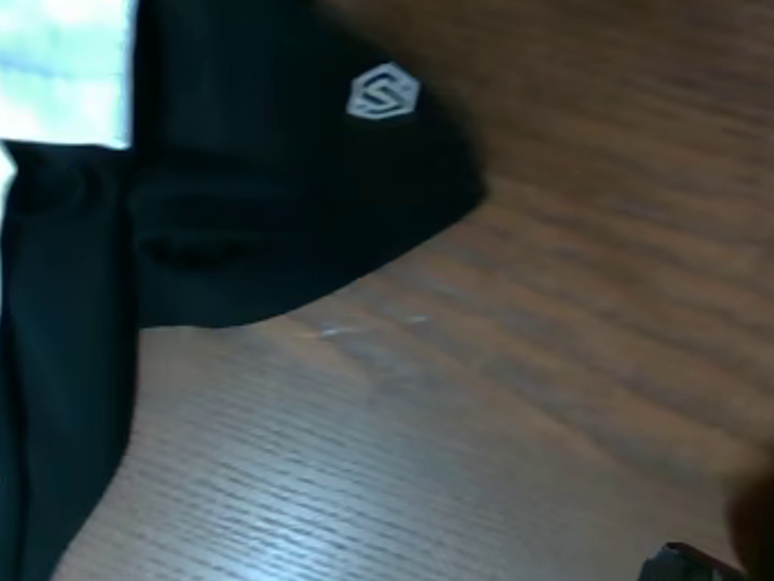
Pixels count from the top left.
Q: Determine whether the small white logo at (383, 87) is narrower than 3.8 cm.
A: yes
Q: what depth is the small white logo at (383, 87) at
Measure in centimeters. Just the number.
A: 20.8
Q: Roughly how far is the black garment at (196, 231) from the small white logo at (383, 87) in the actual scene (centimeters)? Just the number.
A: 6.7
